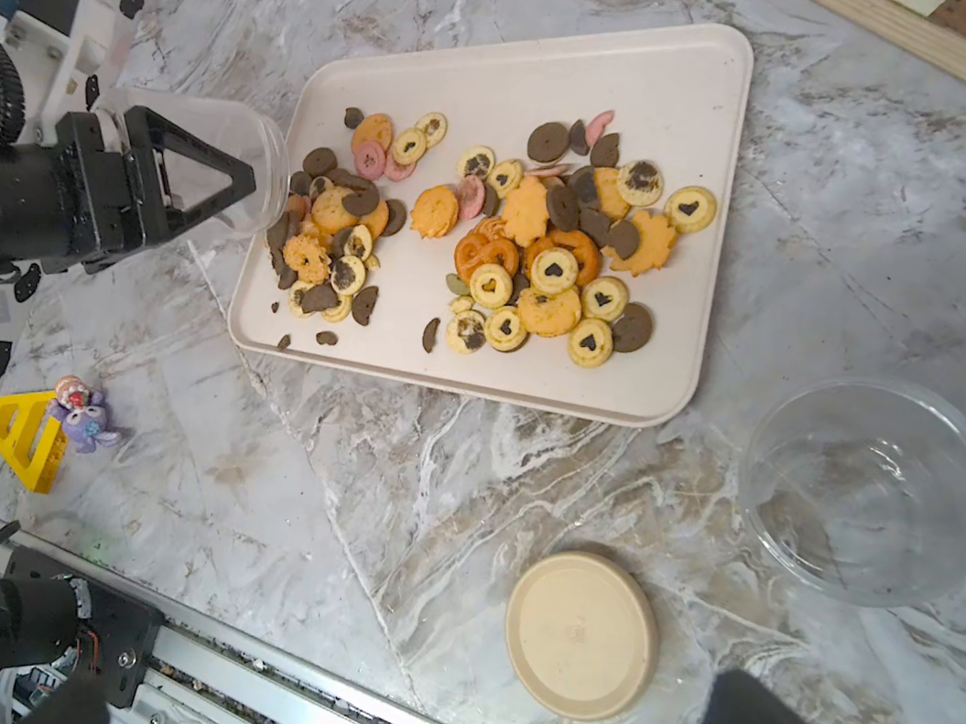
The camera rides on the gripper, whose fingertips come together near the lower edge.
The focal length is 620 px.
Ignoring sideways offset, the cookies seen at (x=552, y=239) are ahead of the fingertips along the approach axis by thirty-five centimetres.
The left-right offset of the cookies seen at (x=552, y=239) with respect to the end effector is nine centimetres right.
